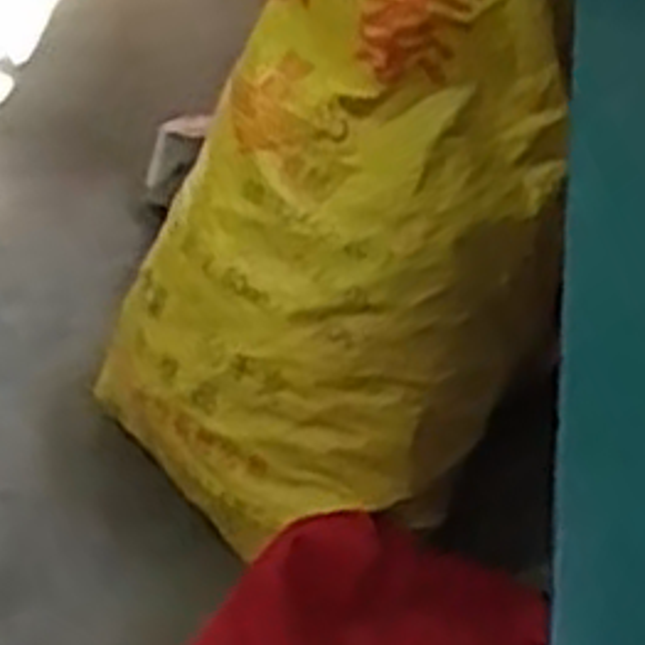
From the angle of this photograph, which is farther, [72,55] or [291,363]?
[72,55]

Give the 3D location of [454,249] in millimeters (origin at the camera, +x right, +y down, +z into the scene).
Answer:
(122, -67, 1422)

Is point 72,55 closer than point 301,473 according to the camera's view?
No

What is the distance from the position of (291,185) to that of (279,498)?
11.95 inches

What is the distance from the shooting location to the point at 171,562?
1633mm

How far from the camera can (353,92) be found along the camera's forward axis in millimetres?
1429

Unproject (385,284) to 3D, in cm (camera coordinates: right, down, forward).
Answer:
(5.9, -3.6, 144.1)

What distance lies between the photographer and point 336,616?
145.9cm

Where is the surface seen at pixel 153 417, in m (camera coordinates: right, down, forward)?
(-0.167, 0.095, 1.541)

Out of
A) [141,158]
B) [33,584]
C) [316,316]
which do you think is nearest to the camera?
[316,316]

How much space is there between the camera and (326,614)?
4.785 feet

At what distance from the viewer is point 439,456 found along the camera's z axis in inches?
59.29

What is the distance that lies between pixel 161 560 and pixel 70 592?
0.328 ft

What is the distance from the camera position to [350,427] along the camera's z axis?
147.1 cm

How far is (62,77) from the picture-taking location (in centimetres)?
228.4

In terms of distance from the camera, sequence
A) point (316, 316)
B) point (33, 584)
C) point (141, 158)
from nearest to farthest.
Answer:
point (316, 316) → point (33, 584) → point (141, 158)

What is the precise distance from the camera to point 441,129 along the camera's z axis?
1408mm

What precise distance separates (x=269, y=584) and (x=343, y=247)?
1.074ft

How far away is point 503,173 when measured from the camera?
142.3cm

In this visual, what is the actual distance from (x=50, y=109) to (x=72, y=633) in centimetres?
99.5

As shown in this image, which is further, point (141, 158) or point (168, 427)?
point (141, 158)

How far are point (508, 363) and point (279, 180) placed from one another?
0.923 ft

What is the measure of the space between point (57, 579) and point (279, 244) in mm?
462
